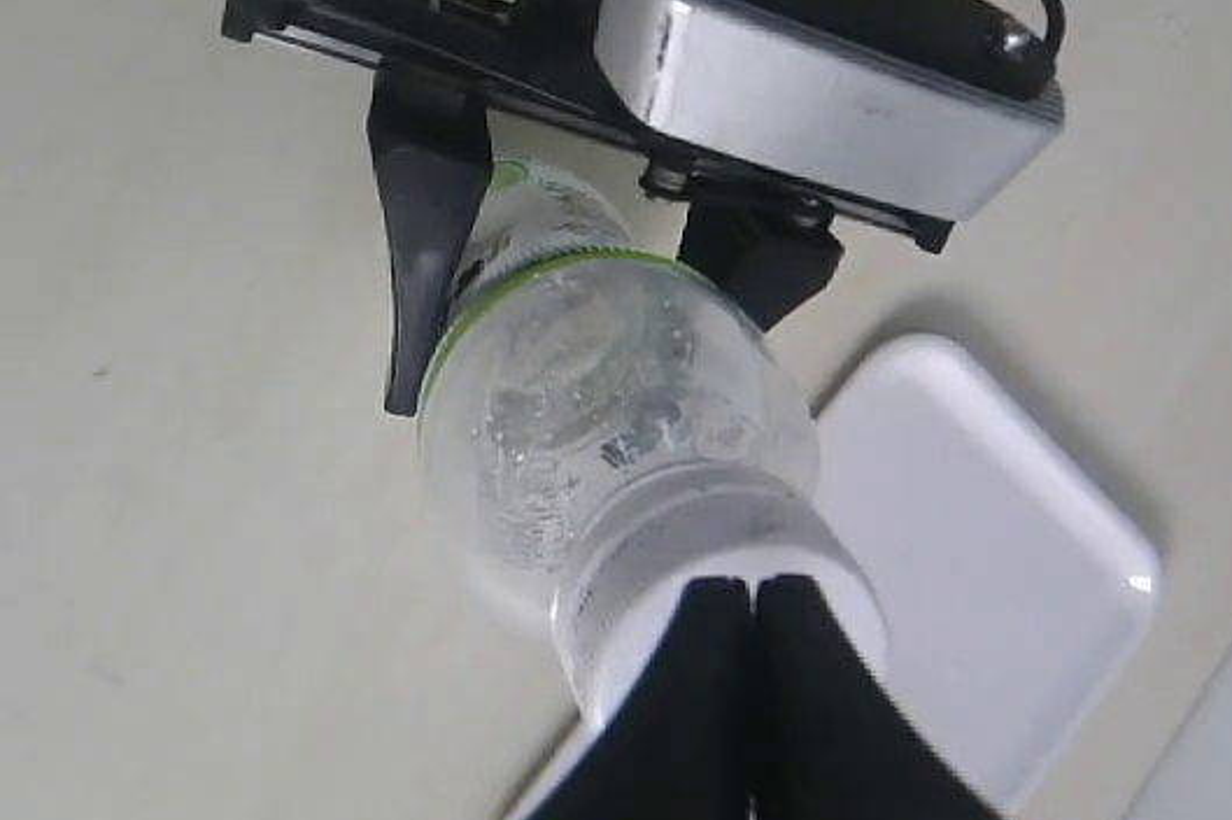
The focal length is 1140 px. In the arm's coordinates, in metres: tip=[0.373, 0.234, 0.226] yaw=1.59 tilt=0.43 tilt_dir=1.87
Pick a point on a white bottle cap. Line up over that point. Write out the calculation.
White bottle cap: at (681, 527)
Spot straight below the gripper: (658, 552)
Error right in the picture ≈ 0.001 m
Error up in the picture ≈ 0.006 m
Picture right, in the arm's axes = (cos(yaw), sin(yaw)) = (cos(1.59), sin(1.59)) = (-0.019, 1.000)
Picture up, in the arm's axes = (-sin(yaw), cos(yaw)) = (-1.000, -0.019)
Move = error right × picture right + error up × picture up = 0.001 × (-0.019, 1.000) + 0.006 × (-1.000, -0.019) = (-0.006, 0.001) m
New position = tip + move = (0.373, 0.234) + (-0.006, 0.001) = (0.367, 0.235) m
Distance to move = √((-0.006)² + 0.001²) = 0.006 m
Lined up before moving (within 0.02 m)? 0.006 < 0.02, so yes
